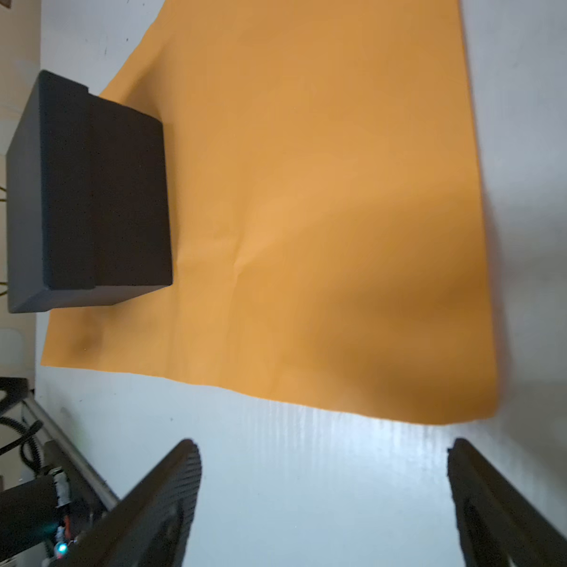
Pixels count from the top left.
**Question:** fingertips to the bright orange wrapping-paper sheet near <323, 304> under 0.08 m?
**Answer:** yes

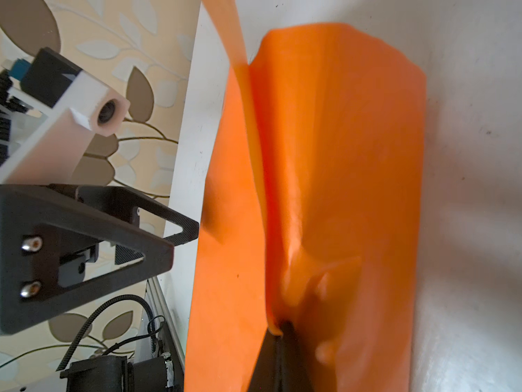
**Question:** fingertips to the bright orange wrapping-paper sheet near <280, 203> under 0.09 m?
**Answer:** yes

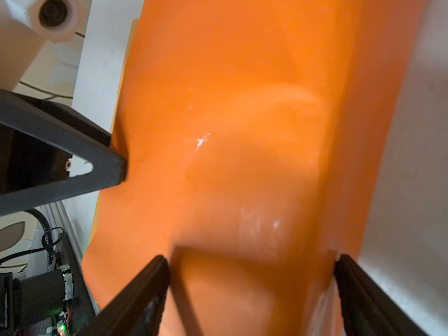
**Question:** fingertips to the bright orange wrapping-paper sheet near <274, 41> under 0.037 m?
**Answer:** no

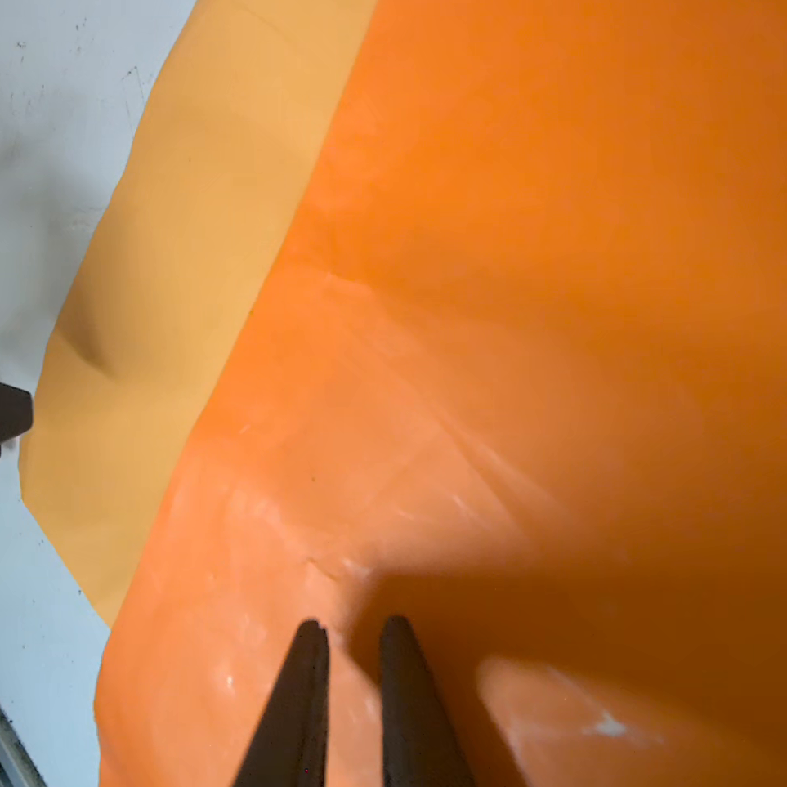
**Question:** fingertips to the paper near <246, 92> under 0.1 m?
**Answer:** no

